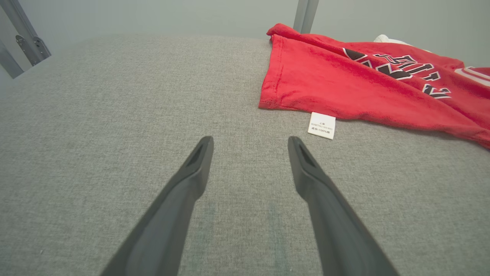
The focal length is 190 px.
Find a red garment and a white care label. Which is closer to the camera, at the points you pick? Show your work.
Red garment: pixel (387, 83), depth ≈ 24.9 cm
White care label: pixel (322, 122), depth ≈ 20.1 cm
Comparison: 20.1 < 24.9
Closer: white care label
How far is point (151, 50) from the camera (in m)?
0.313
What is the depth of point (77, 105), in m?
0.205
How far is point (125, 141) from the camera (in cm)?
17.4
